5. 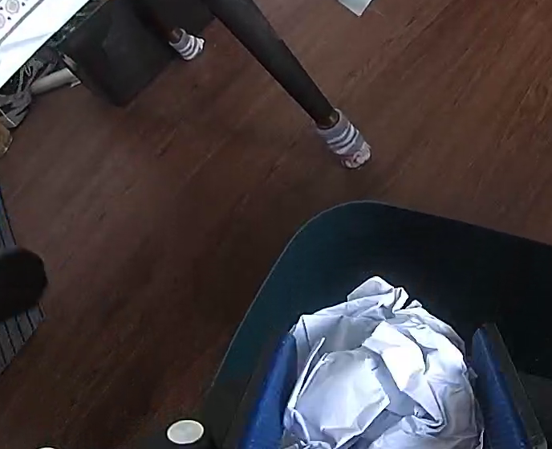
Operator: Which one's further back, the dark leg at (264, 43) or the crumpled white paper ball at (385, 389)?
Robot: The dark leg.
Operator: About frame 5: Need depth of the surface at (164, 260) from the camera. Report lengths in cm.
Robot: 76.7 centimeters.
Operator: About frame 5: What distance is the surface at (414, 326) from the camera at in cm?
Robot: 11.1 centimeters.
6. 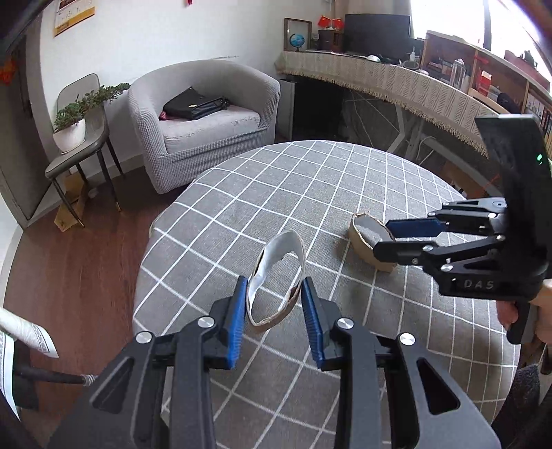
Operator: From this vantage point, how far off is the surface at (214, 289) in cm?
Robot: 15.7 centimeters.
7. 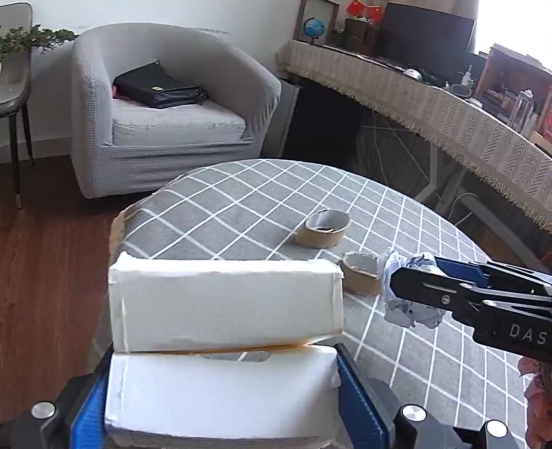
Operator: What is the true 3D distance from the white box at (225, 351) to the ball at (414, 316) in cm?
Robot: 14.5 centimeters.
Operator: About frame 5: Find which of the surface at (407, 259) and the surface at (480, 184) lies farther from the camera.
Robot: The surface at (480, 184).
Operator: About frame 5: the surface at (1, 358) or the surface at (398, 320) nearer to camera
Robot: The surface at (398, 320).
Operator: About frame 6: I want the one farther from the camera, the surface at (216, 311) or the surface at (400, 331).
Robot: The surface at (400, 331).
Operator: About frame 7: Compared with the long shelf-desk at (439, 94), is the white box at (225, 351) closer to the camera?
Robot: Yes.
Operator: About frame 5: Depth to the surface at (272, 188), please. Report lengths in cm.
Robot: 74.7 centimeters.
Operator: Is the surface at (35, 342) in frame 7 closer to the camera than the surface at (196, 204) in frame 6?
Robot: No.
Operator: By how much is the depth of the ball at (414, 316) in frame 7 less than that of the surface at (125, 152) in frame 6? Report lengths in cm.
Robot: 94.9 centimeters.
